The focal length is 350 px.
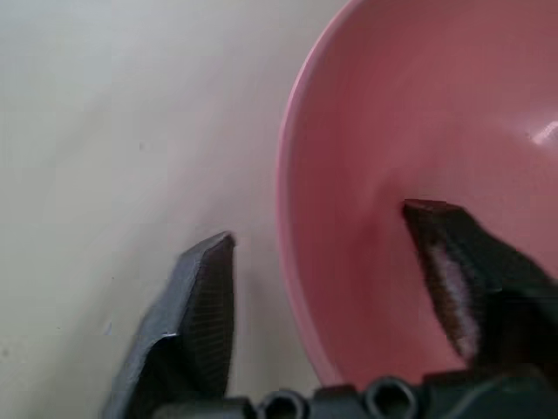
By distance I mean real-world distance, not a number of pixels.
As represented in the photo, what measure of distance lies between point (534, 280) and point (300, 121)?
0.05m

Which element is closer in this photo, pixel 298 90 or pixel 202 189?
pixel 298 90

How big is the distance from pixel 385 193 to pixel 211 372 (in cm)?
6.9

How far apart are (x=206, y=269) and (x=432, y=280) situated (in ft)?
0.18

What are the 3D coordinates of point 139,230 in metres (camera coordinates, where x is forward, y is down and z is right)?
(0.122, 0.007, -0.048)

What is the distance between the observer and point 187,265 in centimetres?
7.8

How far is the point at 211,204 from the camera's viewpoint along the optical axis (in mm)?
124

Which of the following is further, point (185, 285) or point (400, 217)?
point (400, 217)

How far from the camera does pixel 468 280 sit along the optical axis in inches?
2.69

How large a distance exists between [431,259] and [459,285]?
0.01m

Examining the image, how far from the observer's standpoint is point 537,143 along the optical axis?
0.12m

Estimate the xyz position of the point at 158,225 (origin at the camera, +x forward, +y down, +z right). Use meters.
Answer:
(0.122, 0.006, -0.041)

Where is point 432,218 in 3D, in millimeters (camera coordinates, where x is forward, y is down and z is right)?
(83, 2, 38)

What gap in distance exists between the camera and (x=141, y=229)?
0.12 meters

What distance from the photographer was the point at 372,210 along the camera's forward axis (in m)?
0.10

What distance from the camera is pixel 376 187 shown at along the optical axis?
10.2 centimetres

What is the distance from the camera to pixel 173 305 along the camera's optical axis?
6.9cm

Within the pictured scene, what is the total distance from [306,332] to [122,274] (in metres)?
0.07

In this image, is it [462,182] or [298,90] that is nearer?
[298,90]

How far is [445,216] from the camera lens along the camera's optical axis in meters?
0.08
